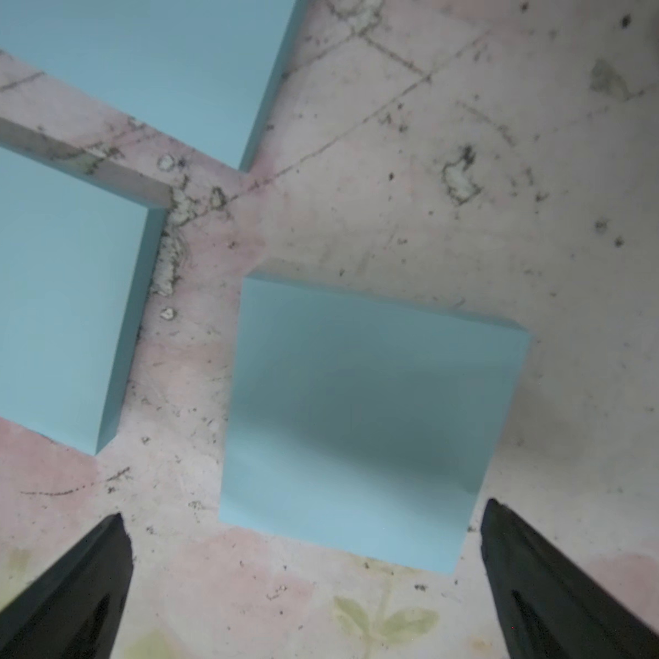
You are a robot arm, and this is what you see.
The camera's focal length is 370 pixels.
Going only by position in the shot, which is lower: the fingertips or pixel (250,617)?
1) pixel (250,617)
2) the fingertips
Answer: 1)
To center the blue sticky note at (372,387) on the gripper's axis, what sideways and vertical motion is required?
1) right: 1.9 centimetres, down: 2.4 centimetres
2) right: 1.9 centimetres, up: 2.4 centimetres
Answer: 2)
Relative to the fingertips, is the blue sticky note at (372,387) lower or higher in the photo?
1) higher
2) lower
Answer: 1)
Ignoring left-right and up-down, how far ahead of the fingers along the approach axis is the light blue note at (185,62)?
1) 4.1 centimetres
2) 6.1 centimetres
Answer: 1)
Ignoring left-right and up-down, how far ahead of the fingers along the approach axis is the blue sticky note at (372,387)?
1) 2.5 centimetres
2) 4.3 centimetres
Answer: 1)
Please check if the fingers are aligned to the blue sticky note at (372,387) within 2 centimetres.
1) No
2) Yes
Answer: 1)
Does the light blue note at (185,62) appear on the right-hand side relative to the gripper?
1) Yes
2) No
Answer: 2)
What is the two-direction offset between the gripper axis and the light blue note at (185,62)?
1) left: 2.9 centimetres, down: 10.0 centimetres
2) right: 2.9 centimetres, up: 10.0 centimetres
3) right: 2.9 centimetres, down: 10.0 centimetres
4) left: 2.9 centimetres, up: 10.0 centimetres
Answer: 4)
